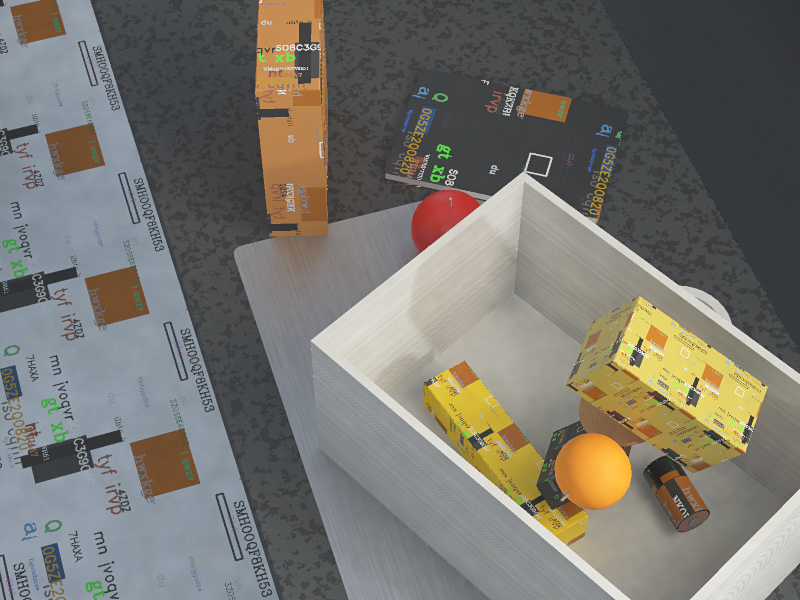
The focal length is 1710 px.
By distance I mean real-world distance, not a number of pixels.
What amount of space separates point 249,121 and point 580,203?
35.9 cm

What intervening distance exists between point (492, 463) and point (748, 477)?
23.4 centimetres

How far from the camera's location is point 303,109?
1.551 metres

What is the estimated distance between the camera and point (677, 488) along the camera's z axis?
1.489 metres

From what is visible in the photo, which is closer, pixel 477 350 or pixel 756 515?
pixel 756 515

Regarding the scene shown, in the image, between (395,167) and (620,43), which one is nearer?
(395,167)

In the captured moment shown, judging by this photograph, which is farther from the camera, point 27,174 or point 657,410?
point 27,174

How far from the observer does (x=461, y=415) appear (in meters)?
1.527

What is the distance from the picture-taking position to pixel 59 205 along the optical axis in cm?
293.3

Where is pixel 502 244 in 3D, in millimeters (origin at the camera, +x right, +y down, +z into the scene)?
(94, -51, 1567)

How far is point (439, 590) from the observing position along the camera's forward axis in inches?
57.90

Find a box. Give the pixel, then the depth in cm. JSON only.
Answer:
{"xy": [667, 386], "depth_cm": 134.3}

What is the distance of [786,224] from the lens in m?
1.884

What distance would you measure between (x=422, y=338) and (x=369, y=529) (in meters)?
0.182

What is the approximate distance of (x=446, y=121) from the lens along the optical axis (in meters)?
1.775

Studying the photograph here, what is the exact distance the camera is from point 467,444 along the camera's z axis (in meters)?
1.520

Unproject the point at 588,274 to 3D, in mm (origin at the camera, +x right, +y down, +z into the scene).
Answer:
(169, -23, 1533)

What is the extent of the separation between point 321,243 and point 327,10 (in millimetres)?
327
